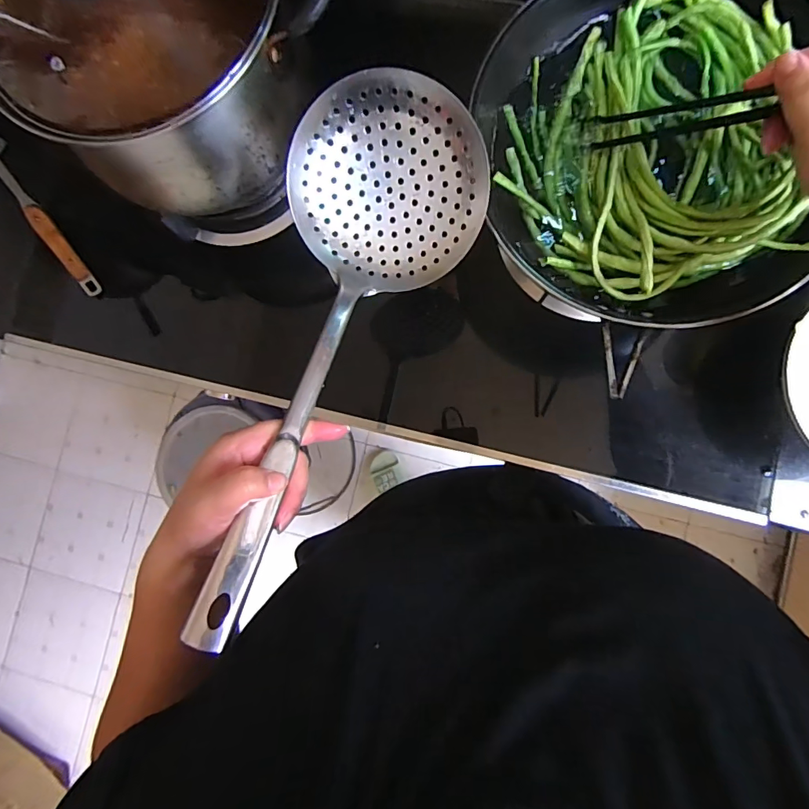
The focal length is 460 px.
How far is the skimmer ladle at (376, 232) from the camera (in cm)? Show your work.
Opposite edges: (347, 76), (218, 655)
Physical span ≈ 41.4 cm
Span in the image = sqrt((347 - 218)^2 + (655 - 76)^2) = 593 px
Distance = focal length * physical span / span in the image = 460 * 41.4 / 593 = 32.1 cm
